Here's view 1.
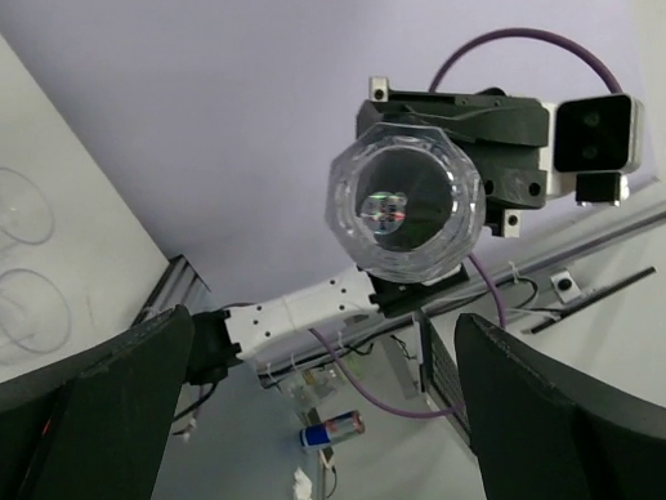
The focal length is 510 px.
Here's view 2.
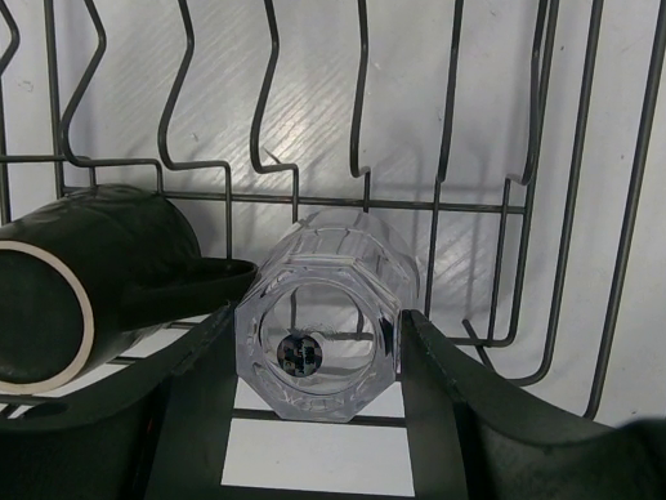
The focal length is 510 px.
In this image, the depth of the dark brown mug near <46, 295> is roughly 151 mm.
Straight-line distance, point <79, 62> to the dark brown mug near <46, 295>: 135 mm.
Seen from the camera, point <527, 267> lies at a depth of 246 mm.
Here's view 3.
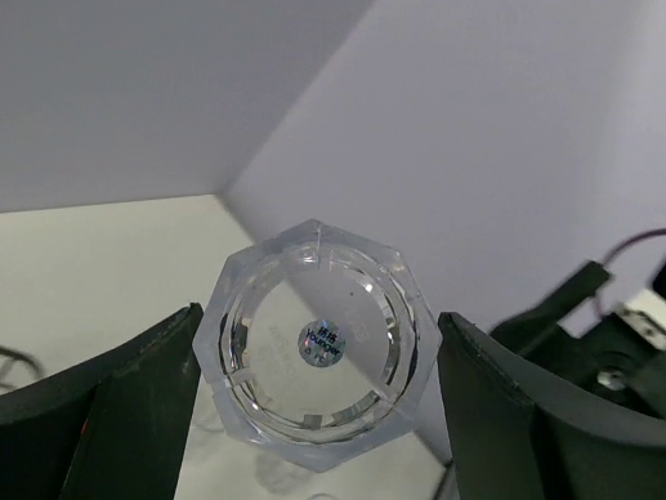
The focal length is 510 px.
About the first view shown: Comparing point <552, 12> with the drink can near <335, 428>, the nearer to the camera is point <552, 12>.
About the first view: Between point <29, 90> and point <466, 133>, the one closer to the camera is point <466, 133>.
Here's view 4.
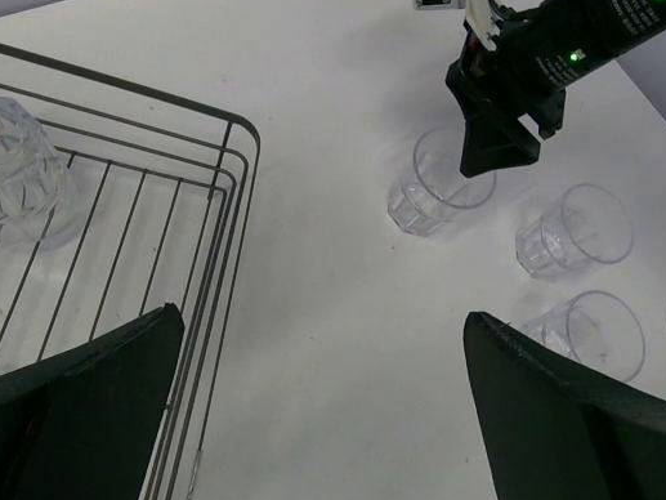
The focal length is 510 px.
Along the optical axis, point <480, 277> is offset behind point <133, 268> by 91 mm.
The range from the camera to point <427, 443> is 447 mm.
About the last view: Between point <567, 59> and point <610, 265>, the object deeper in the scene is point <610, 265>.
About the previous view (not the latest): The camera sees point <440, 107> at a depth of 863 mm.
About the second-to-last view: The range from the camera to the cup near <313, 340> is 140 mm.
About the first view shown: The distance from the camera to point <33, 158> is 684 mm.
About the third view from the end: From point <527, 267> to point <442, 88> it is 95 mm.
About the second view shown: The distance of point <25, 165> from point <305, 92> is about 141 mm.
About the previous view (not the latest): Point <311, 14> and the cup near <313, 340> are 757 mm apart.
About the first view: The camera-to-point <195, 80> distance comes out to 807 mm.
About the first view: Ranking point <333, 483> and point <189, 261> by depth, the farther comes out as point <333, 483>.
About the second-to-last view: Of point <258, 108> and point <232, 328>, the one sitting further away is point <258, 108>.
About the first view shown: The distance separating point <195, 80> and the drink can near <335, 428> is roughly 736 mm.
